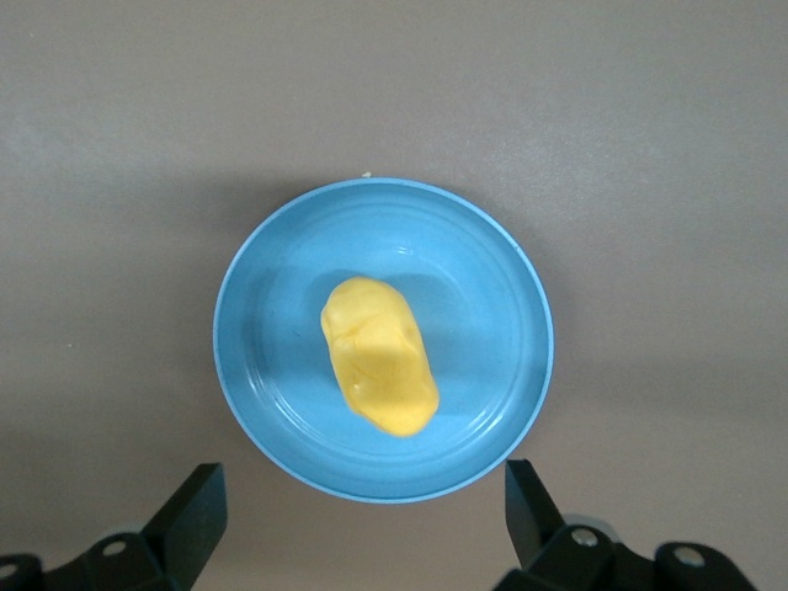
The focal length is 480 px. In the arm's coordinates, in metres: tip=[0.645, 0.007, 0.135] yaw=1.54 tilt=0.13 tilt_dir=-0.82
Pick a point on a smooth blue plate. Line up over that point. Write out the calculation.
Smooth blue plate: pixel (409, 234)
Going straight down, the gripper lands at: (388, 381)
Offset right in the picture ≈ 0.009 m
Offset up in the picture ≈ 0.070 m
Picture right, in the arm's axes = (cos(yaw), sin(yaw)) = (cos(1.54), sin(1.54)) = (0.031, 1.000)
Picture up, in the arm's axes = (-sin(yaw), cos(yaw)) = (-1.000, 0.031)
Move = offset right · picture right + offset up · picture up = 0.009 · (0.031, 1.000) + 0.070 · (-1.000, 0.031) = (-0.070, 0.011) m
Target = tip + move = (0.645, 0.007) + (-0.070, 0.011) = (0.575, 0.018) m
Length of the move = √((-0.070)² + 0.011²) = 0.071 m
Already lined up (within 0.02 m)? 0.071 ≥ 0.02, so no
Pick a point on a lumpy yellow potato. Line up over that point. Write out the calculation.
Lumpy yellow potato: pixel (371, 329)
Going straight down, the gripper lands at: (388, 381)
Offset right in the picture ≈ -0.009 m
Offset up in the picture ≈ 0.027 m
Picture right, in the arm's axes = (cos(yaw), sin(yaw)) = (cos(1.54), sin(1.54)) = (0.031, 1.000)
Picture up, in the arm's axes = (-sin(yaw), cos(yaw)) = (-1.000, 0.031)
Move = offset right · picture right + offset up · picture up = -0.009 · (0.031, 1.000) + 0.027 · (-1.000, 0.031) = (-0.027, -0.008) m
Target = tip + move = (0.645, 0.007) + (-0.027, -0.008) = (0.618, -0.001) m
Length of the move = √((-0.027)² + (-0.008)²) = 0.028 m
Already lined up (within 0.02 m)? 0.028 ≥ 0.02, so no
